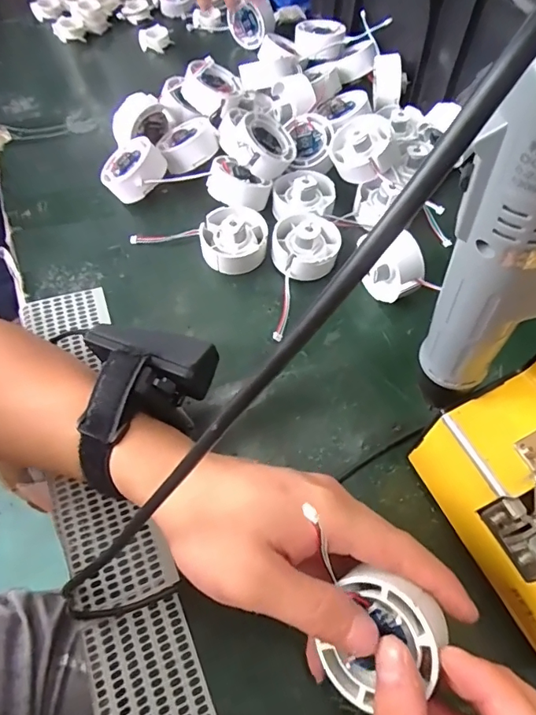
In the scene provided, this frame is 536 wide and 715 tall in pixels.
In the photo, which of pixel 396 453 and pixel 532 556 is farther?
pixel 396 453

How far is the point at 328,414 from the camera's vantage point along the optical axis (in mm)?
321

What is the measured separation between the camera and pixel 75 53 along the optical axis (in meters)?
0.57

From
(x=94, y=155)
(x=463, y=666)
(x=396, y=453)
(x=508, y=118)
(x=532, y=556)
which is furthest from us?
(x=94, y=155)

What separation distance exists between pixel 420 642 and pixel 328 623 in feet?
0.13

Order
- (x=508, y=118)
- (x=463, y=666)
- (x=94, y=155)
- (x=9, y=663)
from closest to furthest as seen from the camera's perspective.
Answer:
(x=508, y=118) < (x=463, y=666) < (x=9, y=663) < (x=94, y=155)

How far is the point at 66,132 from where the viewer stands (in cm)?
46.6

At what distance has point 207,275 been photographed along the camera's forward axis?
37.9cm

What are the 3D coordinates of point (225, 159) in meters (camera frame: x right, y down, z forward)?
(-0.037, -0.174, 0.400)

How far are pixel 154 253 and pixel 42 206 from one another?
109 millimetres

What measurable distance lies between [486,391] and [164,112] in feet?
1.20

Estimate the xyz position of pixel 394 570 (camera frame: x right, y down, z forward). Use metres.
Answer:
(0.056, 0.094, 0.211)

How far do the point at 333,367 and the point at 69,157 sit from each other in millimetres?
342

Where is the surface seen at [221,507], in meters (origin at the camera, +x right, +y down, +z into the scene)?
(-0.021, 0.066, 0.213)

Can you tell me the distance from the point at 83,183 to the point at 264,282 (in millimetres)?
216

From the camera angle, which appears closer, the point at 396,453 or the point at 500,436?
the point at 500,436

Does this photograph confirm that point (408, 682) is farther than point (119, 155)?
No

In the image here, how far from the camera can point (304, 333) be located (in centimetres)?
12.2

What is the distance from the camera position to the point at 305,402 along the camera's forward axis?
0.32 metres

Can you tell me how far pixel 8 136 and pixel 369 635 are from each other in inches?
20.65

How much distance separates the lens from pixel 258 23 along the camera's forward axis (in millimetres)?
518

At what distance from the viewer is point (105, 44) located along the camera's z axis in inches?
22.43

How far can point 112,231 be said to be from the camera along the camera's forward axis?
397 millimetres
